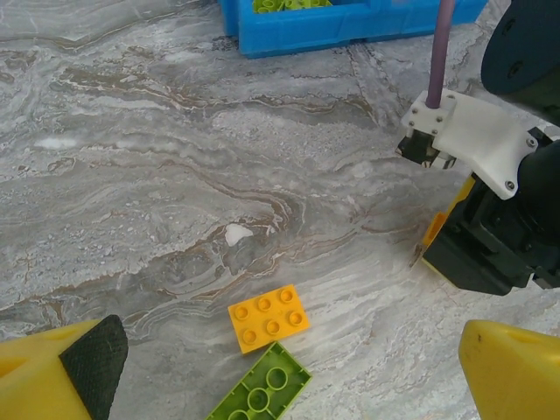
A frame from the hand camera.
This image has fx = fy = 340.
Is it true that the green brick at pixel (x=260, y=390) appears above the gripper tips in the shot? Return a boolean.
False
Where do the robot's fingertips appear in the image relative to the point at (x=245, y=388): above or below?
Above
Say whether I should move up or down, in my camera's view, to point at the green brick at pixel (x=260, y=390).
down
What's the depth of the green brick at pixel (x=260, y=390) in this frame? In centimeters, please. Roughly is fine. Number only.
21
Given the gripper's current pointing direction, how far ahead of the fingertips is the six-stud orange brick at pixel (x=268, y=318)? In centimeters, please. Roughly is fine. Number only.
11
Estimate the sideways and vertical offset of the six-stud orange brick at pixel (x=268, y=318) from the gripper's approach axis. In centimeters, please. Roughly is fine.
left 1, down 9
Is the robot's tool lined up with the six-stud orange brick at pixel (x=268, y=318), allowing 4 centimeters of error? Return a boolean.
False
